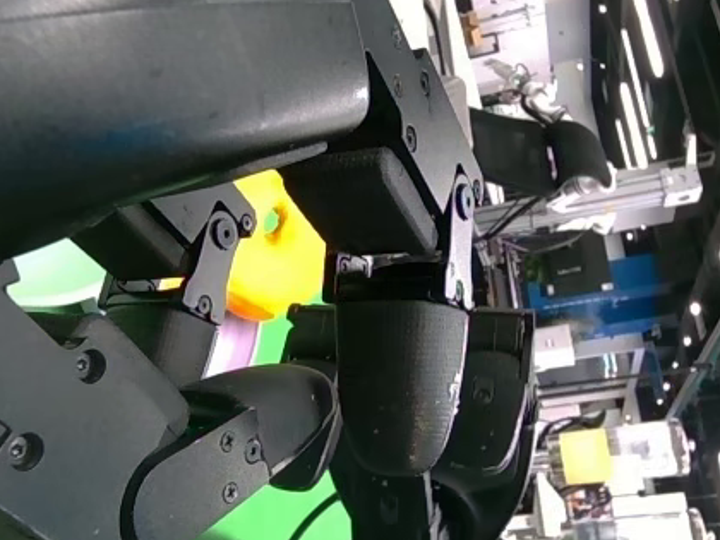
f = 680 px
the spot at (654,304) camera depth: 5286 millimetres
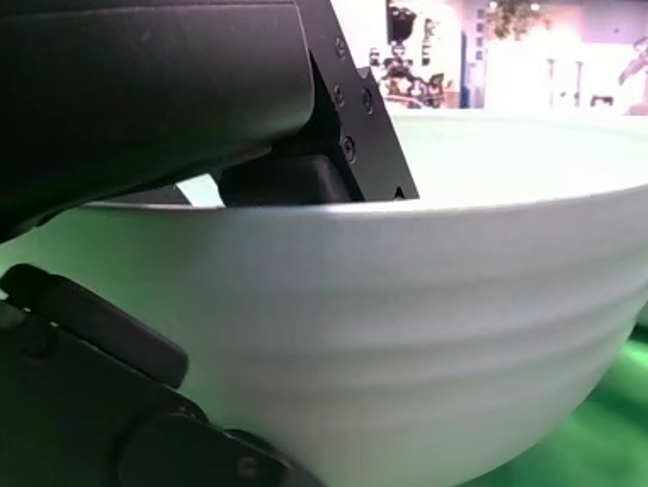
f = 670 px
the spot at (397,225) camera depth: 114 millimetres
